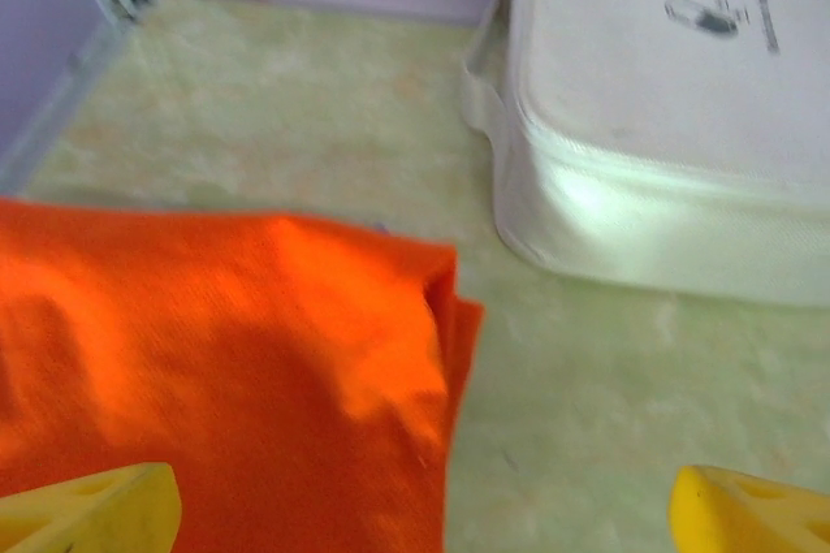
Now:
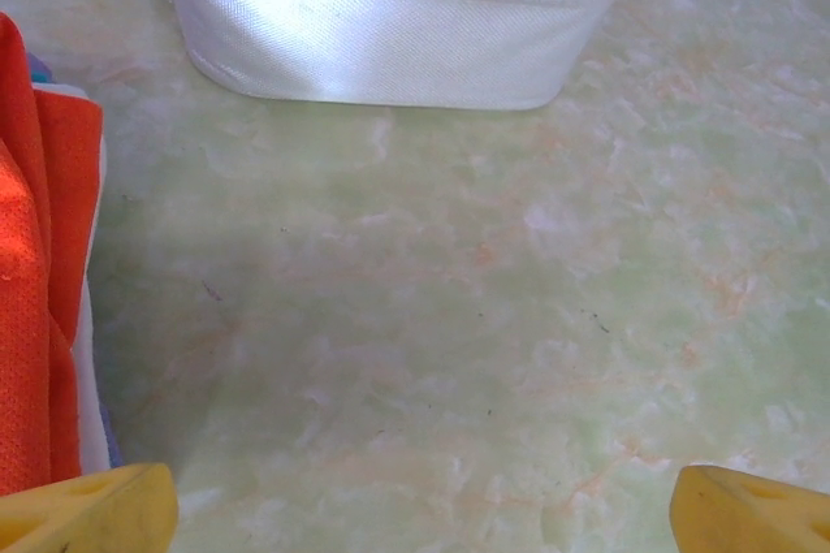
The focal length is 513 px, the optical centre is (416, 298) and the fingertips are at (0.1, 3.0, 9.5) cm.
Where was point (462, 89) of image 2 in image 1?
[753, 283]
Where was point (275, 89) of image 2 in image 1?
[572, 268]
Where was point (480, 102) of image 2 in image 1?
[770, 296]
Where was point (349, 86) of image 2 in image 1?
[644, 273]
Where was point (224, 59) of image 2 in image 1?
[536, 241]
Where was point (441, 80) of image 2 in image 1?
[734, 275]
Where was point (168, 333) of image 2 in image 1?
[469, 493]
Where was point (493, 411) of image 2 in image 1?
out of view
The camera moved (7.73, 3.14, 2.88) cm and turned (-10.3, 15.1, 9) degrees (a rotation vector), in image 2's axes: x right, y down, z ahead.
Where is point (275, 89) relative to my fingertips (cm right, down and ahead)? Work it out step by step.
Match in image 1: (572, 268)
Lens distortion: small
Corrected for the turn = (572, 268) rotated by (10.3, -15.1, -9) degrees = (421, 163)
Parallax in x = 421 − 275 = 146 px
Pixels from centre = 421 − 416 = 5 px
Depth = (focal length × move right − pixels from centre × move ahead) ÷ parallax = (513 × 7.73 − 5 × 2.88) ÷ 146 = (3965.49 − 14.4) ÷ 146 = 3951.09 ÷ 146 = 27.1 cm
Right of the camera ≈ -7.5 cm
Down from the camera ≈ -11.2 cm
Offset = (right, down, depth) − fingertips = (-7.5, -11.2, 27.1) − (0.1, 3.0, 9.5) = (-7.6, -14.2, 17.6) cm
Between the fingers? no
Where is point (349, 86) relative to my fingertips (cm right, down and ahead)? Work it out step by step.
Match in image 1: (644, 273)
Lens distortion: small
Corrected for the turn = (644, 273) rotated by (10.3, -15.1, -9) degrees = (487, 160)
Parallax in x = 487 − 349 = 138 px
Pixels from centre = 487 − 416 = 71 px
Depth = (focal length × move right − pixels from centre × move ahead) ÷ parallax = (513 × 7.73 − 71 × 2.88) ÷ 138 = (3965.49 − 204.48) ÷ 138 = 3761.01 ÷ 138 = 27.3 cm
Right of the camera = (x − centre x) × depth ÷ focal length = (349 − 416) × 27.3 ÷ 513 = -3.6 cm
Down from the camera = (y − centre y) × depth ÷ focal length = (86 − 298) × 27.3 ÷ 513 = -11.3 cm
Offset = (right, down, depth) − fingertips = (-3.6, -11.3, 27.3) − (0.1, 3.0, 9.5) = (-3.7, -14.3, 17.8) cm
Between the fingers? no
